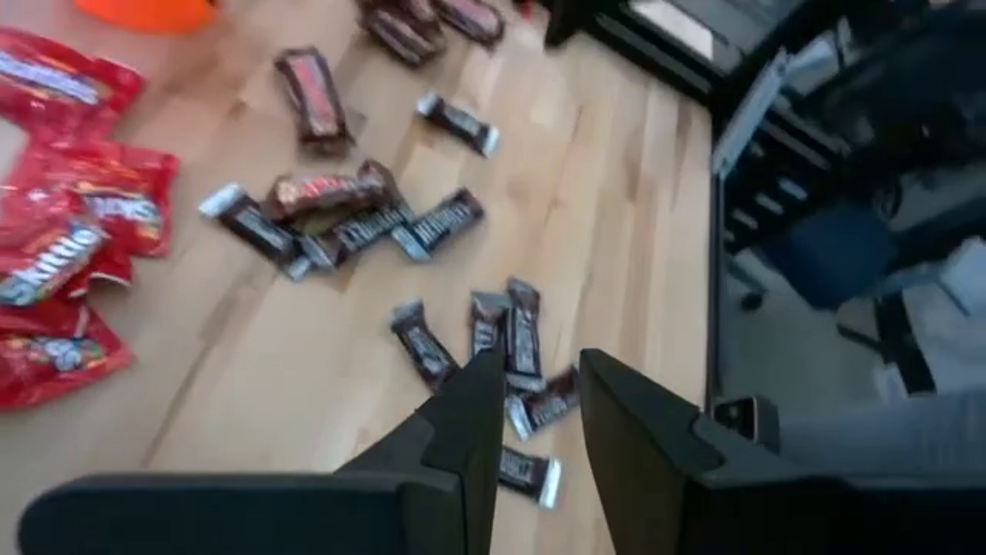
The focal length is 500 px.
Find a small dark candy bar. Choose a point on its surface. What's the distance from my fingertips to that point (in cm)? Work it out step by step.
Where the fingertips would meet: at (543, 369), depth ~ 11.0 cm
Small dark candy bar: at (481, 136), depth ~ 45.0 cm
Forward = object depth - fingertip depth = 45.0 - 11.0 = 34.0 cm
Right of the fingertips ~ -2.5 cm
Down from the fingertips ~ -15.0 cm
Straight-line distance = sqrt(forward**2 + right**2 + down**2) = sqrt(34.0**2 + (-2.5)**2 + (-15.0)**2) = 37.2 cm
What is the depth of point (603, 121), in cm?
54.4
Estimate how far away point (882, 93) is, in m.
1.250
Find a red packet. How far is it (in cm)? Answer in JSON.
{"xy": [70, 91], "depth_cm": 30.9}
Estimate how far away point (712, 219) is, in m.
0.554
